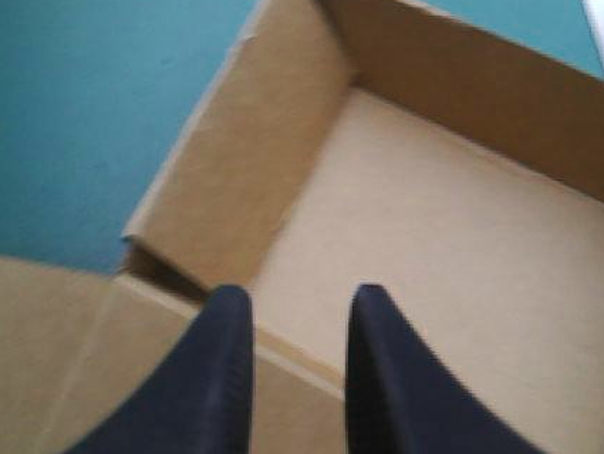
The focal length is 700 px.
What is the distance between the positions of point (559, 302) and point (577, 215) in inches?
2.35

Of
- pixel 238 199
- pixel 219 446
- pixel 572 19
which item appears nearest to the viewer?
pixel 219 446

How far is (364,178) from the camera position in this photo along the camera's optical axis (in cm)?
45.7

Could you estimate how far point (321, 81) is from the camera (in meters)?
0.428

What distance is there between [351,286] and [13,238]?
210 millimetres

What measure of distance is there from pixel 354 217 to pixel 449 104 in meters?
0.093

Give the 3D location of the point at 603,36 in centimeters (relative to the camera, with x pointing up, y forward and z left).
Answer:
(14.0, 51.0, -22.1)

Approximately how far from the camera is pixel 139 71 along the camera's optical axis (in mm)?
468

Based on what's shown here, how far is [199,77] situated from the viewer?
47.1cm

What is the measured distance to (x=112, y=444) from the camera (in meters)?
0.075

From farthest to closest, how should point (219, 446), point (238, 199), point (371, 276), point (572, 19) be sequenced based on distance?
point (572, 19)
point (371, 276)
point (238, 199)
point (219, 446)

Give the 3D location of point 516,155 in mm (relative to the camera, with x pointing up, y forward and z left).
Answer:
(47, 462, -141)

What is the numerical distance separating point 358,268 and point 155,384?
1.169 feet

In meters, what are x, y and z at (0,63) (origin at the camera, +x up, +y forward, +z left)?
(0.110, 0.462, 0.202)

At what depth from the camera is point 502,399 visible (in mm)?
427

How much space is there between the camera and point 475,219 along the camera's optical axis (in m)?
0.456

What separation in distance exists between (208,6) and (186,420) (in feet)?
1.464

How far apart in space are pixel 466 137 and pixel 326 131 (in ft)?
0.310

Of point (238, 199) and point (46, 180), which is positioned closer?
point (238, 199)

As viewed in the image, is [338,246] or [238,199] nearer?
[238,199]

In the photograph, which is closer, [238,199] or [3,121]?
[238,199]

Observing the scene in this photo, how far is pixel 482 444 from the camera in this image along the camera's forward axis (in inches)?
3.03

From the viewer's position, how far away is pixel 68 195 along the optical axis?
17.43 inches
